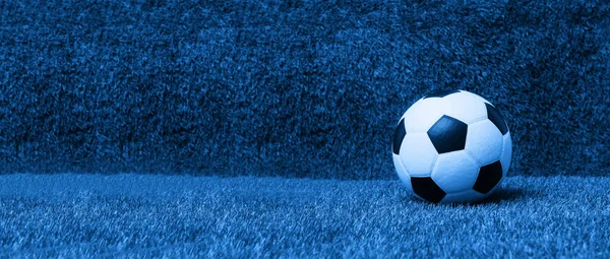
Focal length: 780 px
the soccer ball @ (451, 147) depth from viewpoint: 142 cm
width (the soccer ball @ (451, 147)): 22 cm
